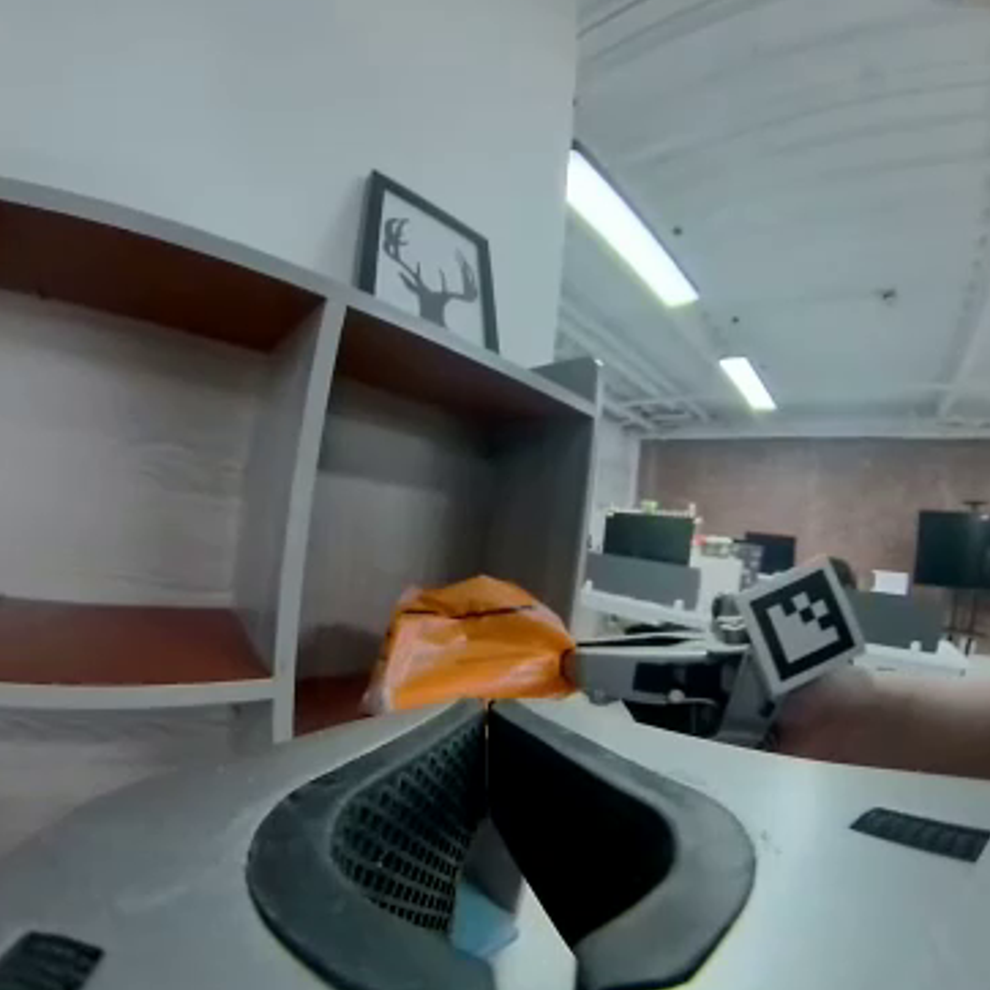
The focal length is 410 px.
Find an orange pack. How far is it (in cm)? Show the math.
Pixel: (486, 639)
Edges: (383, 649), (565, 632)
Span in pixels = √((565 − 383)² + (649 − 632)²) = 183 px
Physical span ≈ 13.2 cm
Distance from the camera = focal length × physical span / span in pixels = 410 × 13.2 / 183 = 29.6 cm
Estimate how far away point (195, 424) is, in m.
0.267
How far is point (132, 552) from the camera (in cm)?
24.1
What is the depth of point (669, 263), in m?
1.685
